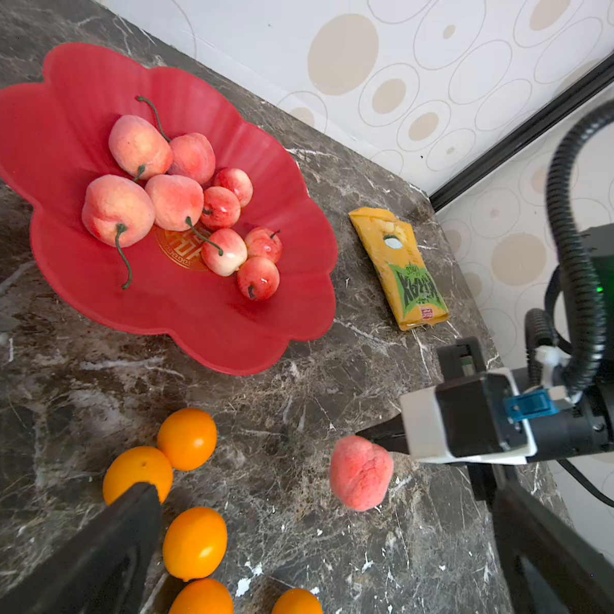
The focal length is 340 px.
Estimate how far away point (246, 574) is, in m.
0.217
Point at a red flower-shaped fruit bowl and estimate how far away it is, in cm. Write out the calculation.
Location: (45, 124)
Edges: (66, 44), (260, 371)
Span in pixels = sqrt((260 - 66)^2 + (371 - 44)^2) = 380 px
Real span ≈ 24.0 cm
Depth = focal length * real span / span in pixels = 340 * 24.0 / 380 = 21.5 cm
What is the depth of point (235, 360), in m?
0.223
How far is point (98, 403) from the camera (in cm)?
20.2
